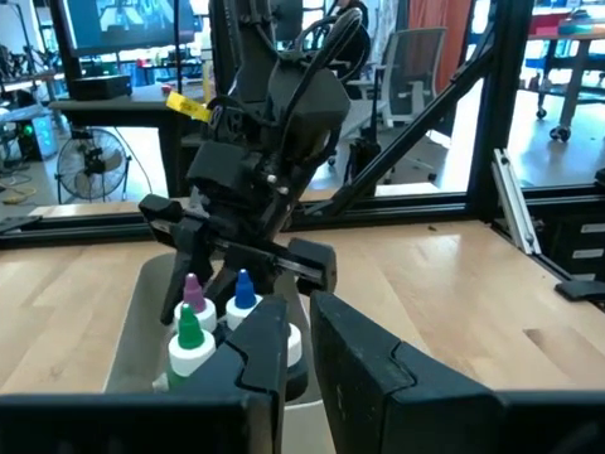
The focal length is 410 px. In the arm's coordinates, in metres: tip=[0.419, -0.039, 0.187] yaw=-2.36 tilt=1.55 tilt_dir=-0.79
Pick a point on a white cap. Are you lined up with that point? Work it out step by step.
White cap: pixel (207, 317)
Spot straight below the gripper: below the image
Gap right in the image ≈ -0.046 m
Gap up in the image ≈ 0.123 m
Image right, in the arm's axes = (cos(yaw), sin(yaw)) = (cos(-2.36), sin(-2.36)) = (-0.710, -0.704)
Image up, in the arm's axes = (-sin(yaw), cos(yaw)) = (0.704, -0.710)
Move = gap right × image right + gap up × image up = -0.046 × (-0.710, -0.704) + 0.123 × (0.704, -0.710) = (0.119, -0.055) m
Goal = tip + move = (0.419, -0.039) + (0.119, -0.055) = (0.538, -0.094) m
Length of the move = √(0.119² + (-0.055)²) = 0.131 m
Lined up (within 0.02 m)? 0.131 ≥ 0.02, so no
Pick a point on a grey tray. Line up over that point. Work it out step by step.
Grey tray: pixel (140, 361)
Spot straight below the gripper: below the image
Gap right in the image ≈ -0.104 m
Gap up in the image ≈ 0.152 m
Image right, in the arm's axes = (cos(yaw), sin(yaw)) = (cos(-2.36), sin(-2.36)) = (-0.710, -0.704)
Image up, in the arm's axes = (-sin(yaw), cos(yaw)) = (0.704, -0.710)
Move = gap right × image right + gap up × image up = -0.104 × (-0.710, -0.704) + 0.152 × (0.704, -0.710) = (0.181, -0.035) m
Goal = tip + move = (0.419, -0.039) + (0.181, -0.035) = (0.600, -0.074) m
Length of the move = √(0.181² + (-0.035)²) = 0.184 m
Lined up already (within 0.02 m)? 0.184 ≥ 0.02, so no
